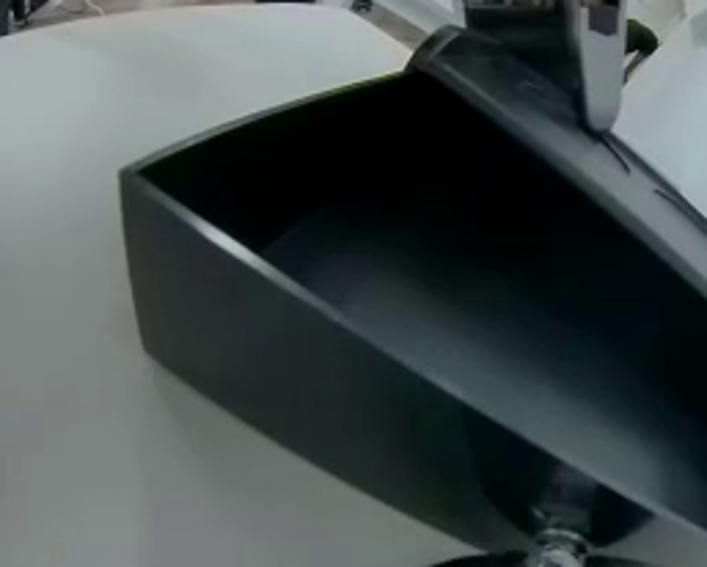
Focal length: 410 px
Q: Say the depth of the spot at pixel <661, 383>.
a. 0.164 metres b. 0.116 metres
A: a.
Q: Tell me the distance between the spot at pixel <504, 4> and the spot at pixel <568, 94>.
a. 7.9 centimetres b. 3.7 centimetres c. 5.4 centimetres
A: a.
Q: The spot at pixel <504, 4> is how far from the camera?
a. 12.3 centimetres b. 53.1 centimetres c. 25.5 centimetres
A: c.
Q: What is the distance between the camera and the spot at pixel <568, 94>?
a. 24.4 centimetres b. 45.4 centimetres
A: a.
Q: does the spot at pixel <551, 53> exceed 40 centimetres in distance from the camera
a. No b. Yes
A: a.
